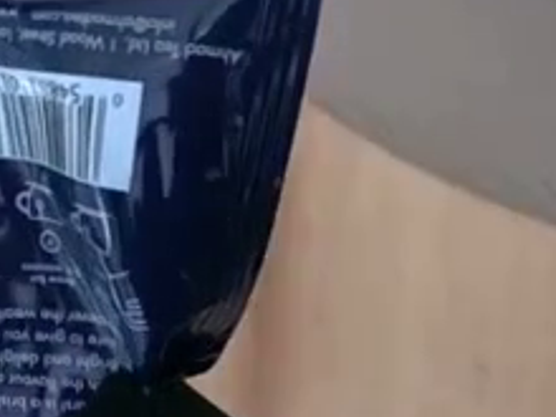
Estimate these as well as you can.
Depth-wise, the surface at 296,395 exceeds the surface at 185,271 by 8.7 cm.
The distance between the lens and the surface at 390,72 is 18.9 cm.
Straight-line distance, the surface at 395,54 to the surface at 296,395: 7.7 cm.
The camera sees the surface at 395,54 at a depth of 18.9 cm.
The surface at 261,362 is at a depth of 19.0 cm.
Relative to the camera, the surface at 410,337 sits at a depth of 18.2 cm.
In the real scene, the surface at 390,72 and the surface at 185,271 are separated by 10.2 cm, point to point.
